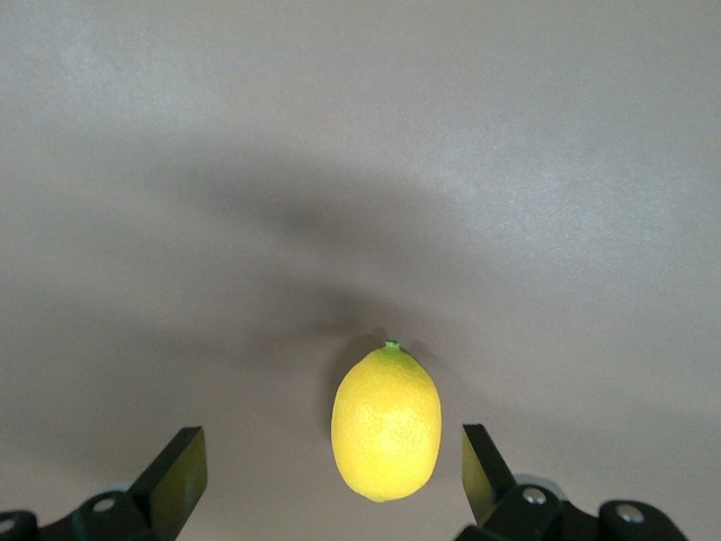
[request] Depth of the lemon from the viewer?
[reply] It's 21.2 cm away.
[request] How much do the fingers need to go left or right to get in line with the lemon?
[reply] Approximately 2.3 cm to the right.
